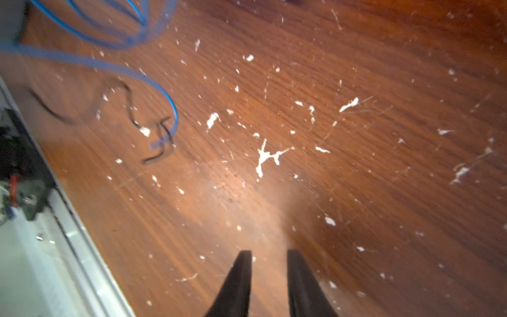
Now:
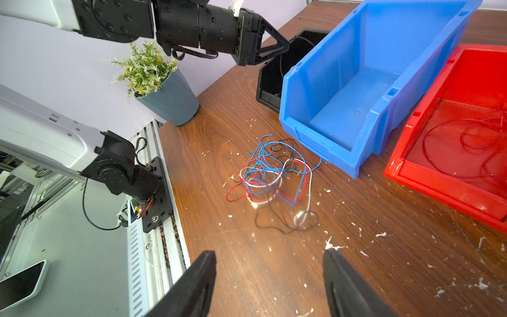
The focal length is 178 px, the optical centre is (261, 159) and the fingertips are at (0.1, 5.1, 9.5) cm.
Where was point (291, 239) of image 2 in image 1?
[206, 165]
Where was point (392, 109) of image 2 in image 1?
out of view
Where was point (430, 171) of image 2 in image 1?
out of view
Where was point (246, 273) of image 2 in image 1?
[164, 239]
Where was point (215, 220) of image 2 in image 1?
[103, 174]
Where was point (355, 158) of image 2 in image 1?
out of view
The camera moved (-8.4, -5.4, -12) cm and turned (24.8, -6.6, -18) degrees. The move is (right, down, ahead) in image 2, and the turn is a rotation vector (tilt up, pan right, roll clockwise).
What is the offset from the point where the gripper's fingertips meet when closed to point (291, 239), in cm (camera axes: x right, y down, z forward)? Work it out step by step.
Match in image 1: (206, 165)
Lens distortion: small
Corrected for the turn = (206, 165) rotated by (-24.8, 6.6, 18) degrees = (212, 229)
Shift in x = 212 − 291 = -79 px
Pixels from centre = 212 − 261 = -49 px
Depth = (focal length × move right − pixels from centre × move ahead) ÷ shift = (178 × (-8.4) − (-49) × (-12)) ÷ (-79) = (-1495.2 − 588) ÷ (-79) = -2083.2 ÷ (-79) = 26.4 cm
Right of the camera ≈ 4.5 cm
Down from the camera ≈ 11.2 cm
Offset = (right, down, depth) − fingertips = (4.5, 11.2, 26.4) − (0.1, 5.1, 9.5) = (4.4, 6.1, 16.9) cm
Would closing now pinch that exact spot? no
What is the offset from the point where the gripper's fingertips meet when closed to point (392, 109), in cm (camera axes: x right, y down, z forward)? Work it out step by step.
Match in image 1: out of view, so can't triangulate
Depth ≈ 20.8 cm
Right of the camera ≈ 15.3 cm
Down from the camera ≈ -5.4 cm
Offset = (right, down, depth) − fingertips = (15.3, -5.4, 20.8) − (0.1, 5.1, 9.5) = (15.2, -10.5, 11.3) cm
Would closing now pinch that exact spot? no
